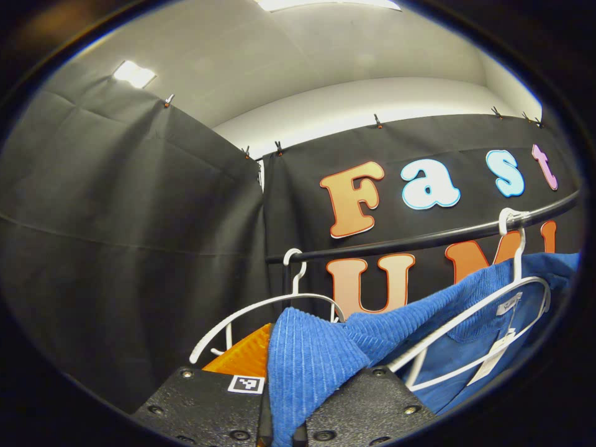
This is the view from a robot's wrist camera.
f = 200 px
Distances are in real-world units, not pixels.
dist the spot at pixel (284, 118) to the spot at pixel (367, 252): 212cm.
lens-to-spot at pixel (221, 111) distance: 197cm.
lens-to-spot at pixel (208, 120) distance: 208cm.
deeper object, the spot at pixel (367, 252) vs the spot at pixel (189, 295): The spot at pixel (189, 295).
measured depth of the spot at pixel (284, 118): 188cm.
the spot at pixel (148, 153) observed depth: 45cm.
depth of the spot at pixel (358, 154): 78cm.
